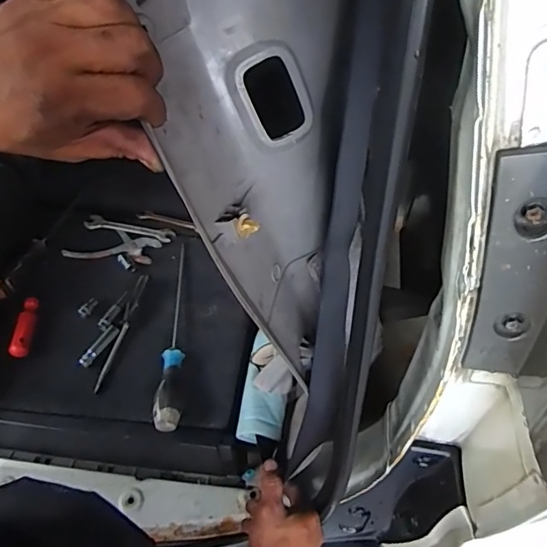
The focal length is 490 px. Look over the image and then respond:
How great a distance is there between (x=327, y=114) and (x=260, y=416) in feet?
1.293

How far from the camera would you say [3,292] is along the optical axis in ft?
2.311

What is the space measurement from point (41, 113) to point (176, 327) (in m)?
0.454

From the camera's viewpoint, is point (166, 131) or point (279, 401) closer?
point (166, 131)

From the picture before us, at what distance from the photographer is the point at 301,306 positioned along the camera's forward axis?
19.66 inches

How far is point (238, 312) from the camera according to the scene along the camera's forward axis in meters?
0.714

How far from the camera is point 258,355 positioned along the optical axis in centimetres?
67.3

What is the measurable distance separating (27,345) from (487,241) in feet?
1.991

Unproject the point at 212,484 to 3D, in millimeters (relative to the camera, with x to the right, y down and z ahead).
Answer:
(-83, 285, 662)

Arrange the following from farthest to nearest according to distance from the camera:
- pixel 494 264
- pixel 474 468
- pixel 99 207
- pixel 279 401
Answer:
pixel 99 207 > pixel 279 401 > pixel 474 468 > pixel 494 264

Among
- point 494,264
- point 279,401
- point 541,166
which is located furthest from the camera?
point 279,401

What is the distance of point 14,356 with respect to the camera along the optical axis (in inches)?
25.62

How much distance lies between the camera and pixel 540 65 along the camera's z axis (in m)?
0.245

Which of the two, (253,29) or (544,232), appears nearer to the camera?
(544,232)

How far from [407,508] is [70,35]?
0.554m

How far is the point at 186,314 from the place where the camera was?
70.4cm

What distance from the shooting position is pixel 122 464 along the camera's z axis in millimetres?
671

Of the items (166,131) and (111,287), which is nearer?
(166,131)

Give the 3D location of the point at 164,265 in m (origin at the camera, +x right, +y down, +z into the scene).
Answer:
(-0.169, -0.012, 0.759)

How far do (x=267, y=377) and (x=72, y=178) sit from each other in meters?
0.482

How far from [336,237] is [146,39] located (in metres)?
0.211

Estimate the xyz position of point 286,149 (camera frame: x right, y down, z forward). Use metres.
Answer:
(0.010, -0.099, 0.390)

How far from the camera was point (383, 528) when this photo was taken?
24.42 inches
